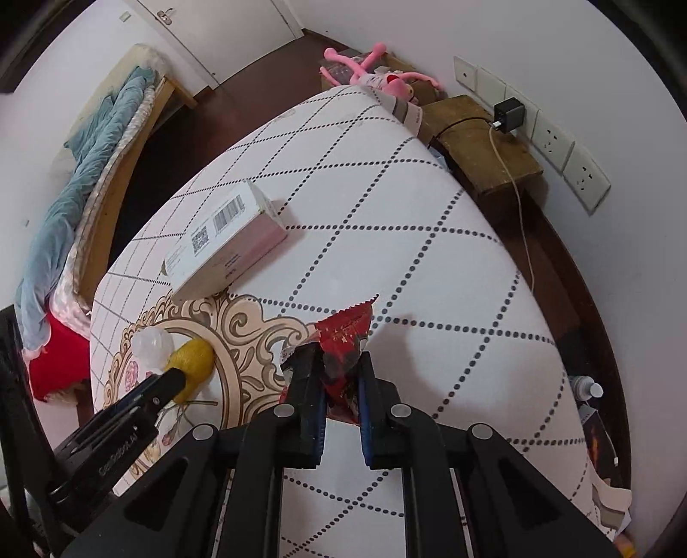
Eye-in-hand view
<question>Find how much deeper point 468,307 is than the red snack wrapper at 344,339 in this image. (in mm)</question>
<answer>30 millimetres</answer>
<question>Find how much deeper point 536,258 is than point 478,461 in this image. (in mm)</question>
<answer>439 millimetres</answer>
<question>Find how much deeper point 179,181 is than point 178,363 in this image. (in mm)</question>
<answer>997 millimetres</answer>
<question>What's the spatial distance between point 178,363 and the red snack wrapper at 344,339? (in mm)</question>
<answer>140 millimetres</answer>
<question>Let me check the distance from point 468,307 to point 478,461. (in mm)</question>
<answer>94 millimetres</answer>
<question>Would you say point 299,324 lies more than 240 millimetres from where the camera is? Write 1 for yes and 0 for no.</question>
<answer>0</answer>
